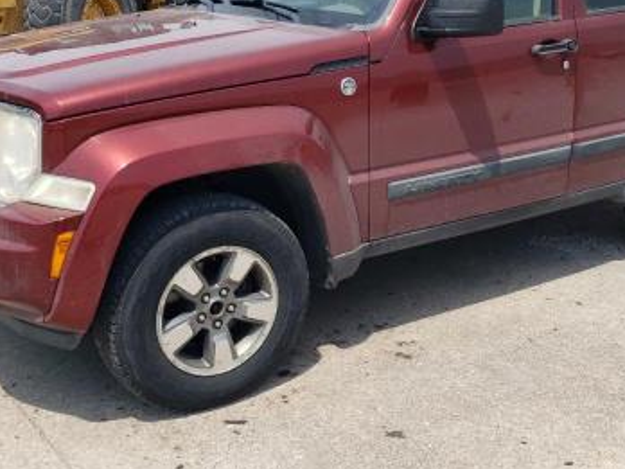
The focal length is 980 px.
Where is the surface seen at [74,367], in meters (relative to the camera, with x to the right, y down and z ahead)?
(-0.98, 0.55, 4.07)

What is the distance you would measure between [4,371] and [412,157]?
1.88m

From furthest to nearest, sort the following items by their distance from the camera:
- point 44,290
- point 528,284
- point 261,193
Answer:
point 528,284, point 261,193, point 44,290

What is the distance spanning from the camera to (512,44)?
4.30 m

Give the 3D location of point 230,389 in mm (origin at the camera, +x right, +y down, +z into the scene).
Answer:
(-305, 575, 3681)

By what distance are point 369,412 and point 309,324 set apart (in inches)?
34.7

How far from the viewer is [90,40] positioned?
3.99 meters

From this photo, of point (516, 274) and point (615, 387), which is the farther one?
point (516, 274)

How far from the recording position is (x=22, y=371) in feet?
13.2

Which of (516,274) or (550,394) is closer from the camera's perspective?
(550,394)

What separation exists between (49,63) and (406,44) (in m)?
1.41

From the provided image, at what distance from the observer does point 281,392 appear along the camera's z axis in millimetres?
3816

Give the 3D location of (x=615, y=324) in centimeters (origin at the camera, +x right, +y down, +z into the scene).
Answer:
(136, 40, 440)

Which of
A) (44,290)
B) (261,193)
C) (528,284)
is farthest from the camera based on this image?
(528,284)

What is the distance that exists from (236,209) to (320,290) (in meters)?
1.36

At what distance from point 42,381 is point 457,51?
2.17m

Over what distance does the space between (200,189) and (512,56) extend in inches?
62.9

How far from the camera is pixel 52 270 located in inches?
128

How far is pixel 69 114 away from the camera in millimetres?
3245

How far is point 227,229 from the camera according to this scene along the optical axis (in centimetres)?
351

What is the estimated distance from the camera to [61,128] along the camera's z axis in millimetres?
3254

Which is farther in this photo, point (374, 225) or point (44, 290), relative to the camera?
point (374, 225)

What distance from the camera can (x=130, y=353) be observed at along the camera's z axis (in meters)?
3.43
